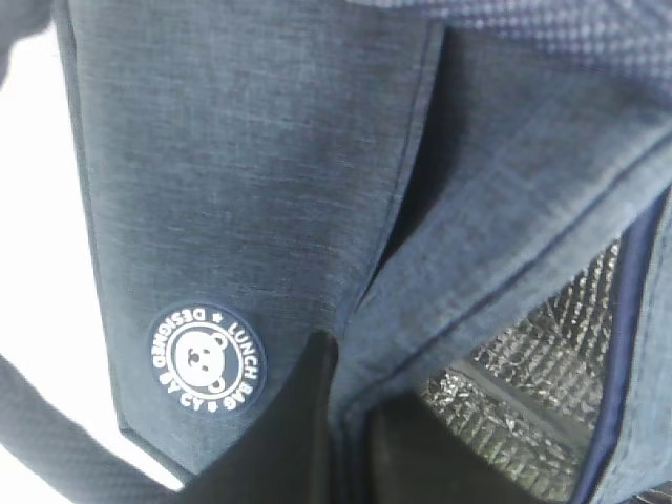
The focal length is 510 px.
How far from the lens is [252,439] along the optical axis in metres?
0.076

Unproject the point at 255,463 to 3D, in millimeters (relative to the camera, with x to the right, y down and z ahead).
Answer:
(-11, 31, 70)

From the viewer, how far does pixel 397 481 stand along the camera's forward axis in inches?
2.57

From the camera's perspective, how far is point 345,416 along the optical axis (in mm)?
85

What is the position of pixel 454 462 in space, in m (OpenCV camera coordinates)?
(0.016, 0.031, 0.070)

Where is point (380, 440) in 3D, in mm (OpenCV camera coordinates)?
(6, 30, 76)

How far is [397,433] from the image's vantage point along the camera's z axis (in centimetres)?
7.7

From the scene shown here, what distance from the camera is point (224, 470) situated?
0.068m

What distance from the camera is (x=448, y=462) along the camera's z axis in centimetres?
7.0

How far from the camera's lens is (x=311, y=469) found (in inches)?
2.67

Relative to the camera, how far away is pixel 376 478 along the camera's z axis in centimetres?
6.7

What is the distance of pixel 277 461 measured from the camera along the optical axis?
0.230ft
